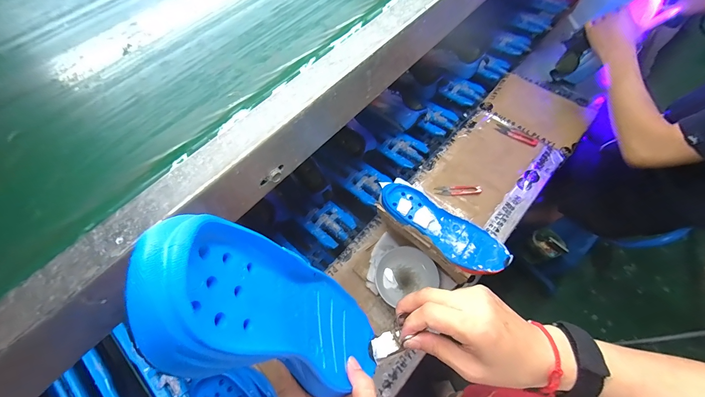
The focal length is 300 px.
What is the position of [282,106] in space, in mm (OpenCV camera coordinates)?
(-71, -94, 303)

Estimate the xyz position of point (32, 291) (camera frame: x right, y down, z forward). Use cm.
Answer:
(-24.4, 7.1, 22.7)

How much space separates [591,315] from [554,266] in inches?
10.60

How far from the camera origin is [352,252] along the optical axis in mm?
616

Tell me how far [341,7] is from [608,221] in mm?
920

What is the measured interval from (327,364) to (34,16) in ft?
1.914

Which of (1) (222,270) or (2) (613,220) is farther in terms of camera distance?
(2) (613,220)

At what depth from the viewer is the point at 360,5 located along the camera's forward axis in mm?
386

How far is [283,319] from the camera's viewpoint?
0.668ft

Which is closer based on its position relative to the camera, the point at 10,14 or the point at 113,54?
the point at 113,54

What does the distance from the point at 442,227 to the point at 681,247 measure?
4.633 ft

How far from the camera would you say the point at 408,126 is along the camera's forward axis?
0.792m

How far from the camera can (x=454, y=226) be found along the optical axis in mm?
574

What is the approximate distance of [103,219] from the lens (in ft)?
0.827

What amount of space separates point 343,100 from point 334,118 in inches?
0.90

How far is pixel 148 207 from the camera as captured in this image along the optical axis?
0.255 metres

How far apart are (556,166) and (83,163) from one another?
840 mm

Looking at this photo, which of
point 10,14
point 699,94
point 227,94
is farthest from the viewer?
point 699,94

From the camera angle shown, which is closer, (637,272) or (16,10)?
(16,10)

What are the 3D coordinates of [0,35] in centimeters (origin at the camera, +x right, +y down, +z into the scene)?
(-46.2, -21.4, 38.9)

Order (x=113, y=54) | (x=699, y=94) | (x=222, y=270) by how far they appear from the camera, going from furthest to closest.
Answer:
1. (x=699, y=94)
2. (x=113, y=54)
3. (x=222, y=270)

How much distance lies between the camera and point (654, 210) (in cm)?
74.1

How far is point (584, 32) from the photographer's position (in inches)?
28.18
